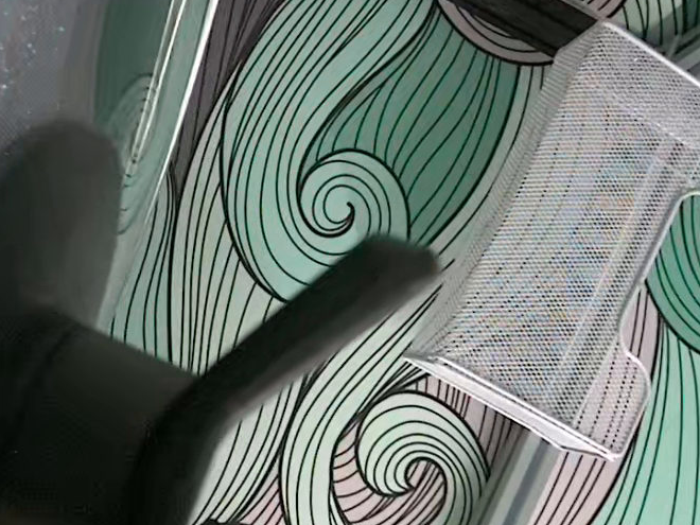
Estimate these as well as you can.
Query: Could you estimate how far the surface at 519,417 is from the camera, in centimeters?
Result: The surface at 519,417 sits about 57.0 centimeters away.
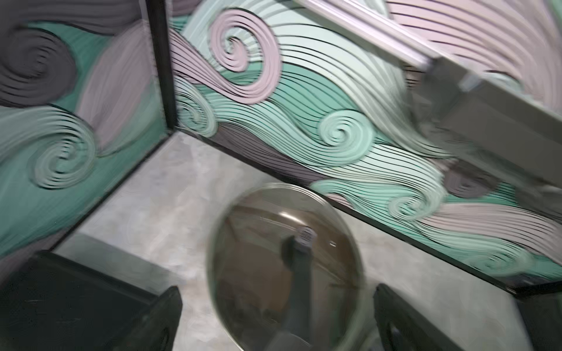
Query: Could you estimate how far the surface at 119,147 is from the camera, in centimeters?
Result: The surface at 119,147 sits about 45.1 centimeters away.
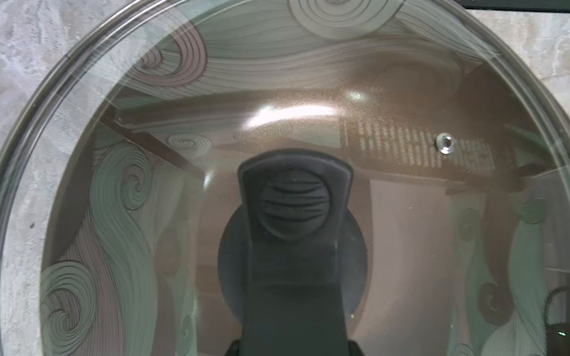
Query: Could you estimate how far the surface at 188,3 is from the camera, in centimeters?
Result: The surface at 188,3 sits about 15.9 centimeters away.
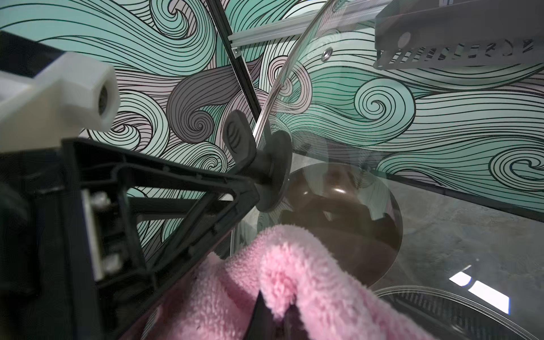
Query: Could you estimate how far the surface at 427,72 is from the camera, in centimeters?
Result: The surface at 427,72 sits about 37.9 centimeters away.
